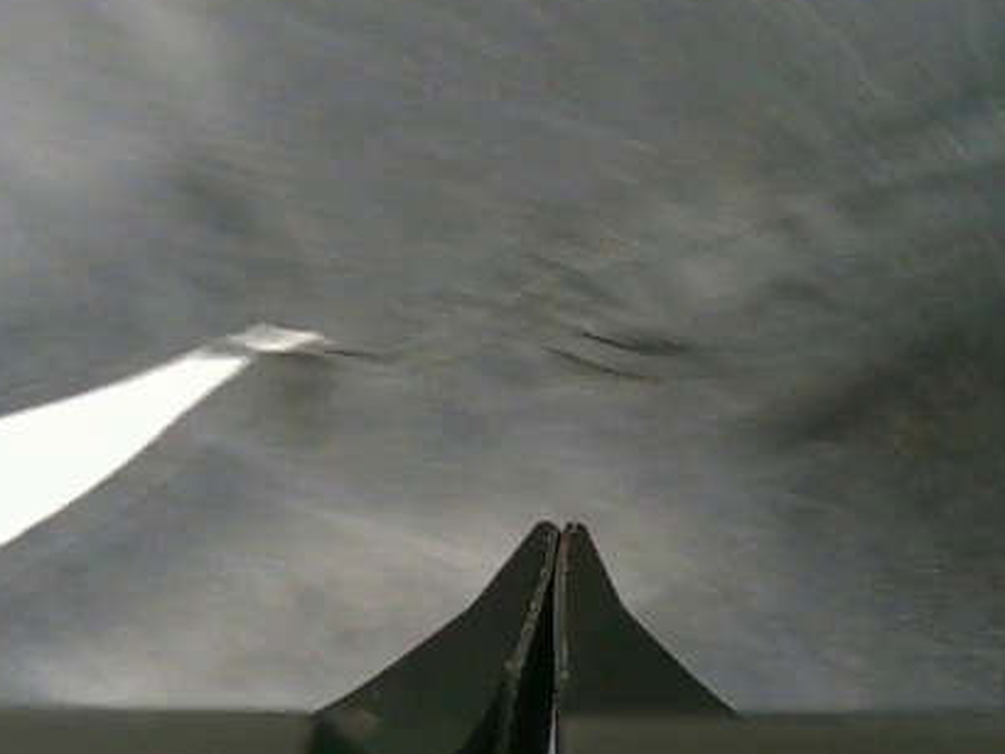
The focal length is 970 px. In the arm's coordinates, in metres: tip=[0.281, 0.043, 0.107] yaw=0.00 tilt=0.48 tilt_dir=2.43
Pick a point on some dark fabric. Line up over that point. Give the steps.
Dark fabric: pixel (519, 109)
Going straight down, the gripper lands at: (731, 285)
Error right in the picture ≈ -0.053 m
Error up in the picture ≈ 0.036 m
Picture right, in the arm's axes = (cos(yaw), sin(yaw)) = (cos(0.00), sin(0.00)) = (1.000, 0.000)
Picture up, in the arm's axes = (-sin(yaw), cos(yaw)) = (0.000, 1.000)
Move = error right × picture right + error up × picture up = -0.053 × (1.000, 0.000) + 0.036 × (0.000, 1.000) = (-0.053, 0.036) m
Goal = tip + move = (0.281, 0.043) + (-0.053, 0.036) = (0.228, 0.079) m
Distance to move = √((-0.053)² + 0.036²) = 0.064 m
Lined up already (within 0.02 m)? 0.064 ≥ 0.02, so no
